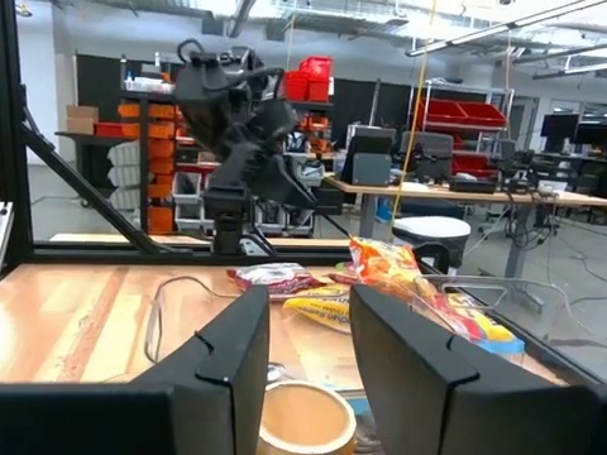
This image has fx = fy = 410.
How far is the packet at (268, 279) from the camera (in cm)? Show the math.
Physical span ≈ 13.3 cm
Endpoints: (233, 279), (318, 279)
Span in pixels = 318 - 233 = 85 px
Distance = focal length * physical span / span in pixels = 410 * 13.3 / 85 = 64.2 cm
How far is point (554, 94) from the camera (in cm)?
506.8
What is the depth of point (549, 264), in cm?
350.1
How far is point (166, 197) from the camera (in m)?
2.54
